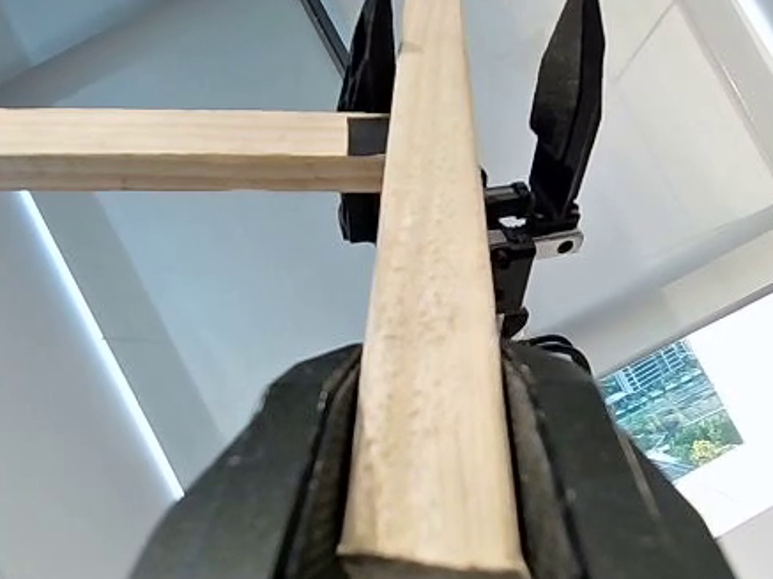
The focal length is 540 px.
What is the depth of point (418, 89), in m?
0.140
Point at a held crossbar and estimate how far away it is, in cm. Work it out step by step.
Position in the image: (131, 153)
Opposite edges: (126, 109), (126, 189)
Size in the image = 189 - 109 = 80 px
Actual size ~ 2.3 cm
Depth = focal length * actual size / size in the image = 540 * 2.3 / 80 = 15.5 cm
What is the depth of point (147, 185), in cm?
14.8
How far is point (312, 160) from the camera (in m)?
0.147
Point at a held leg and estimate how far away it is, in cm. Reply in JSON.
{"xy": [427, 310], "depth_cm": 8.7}
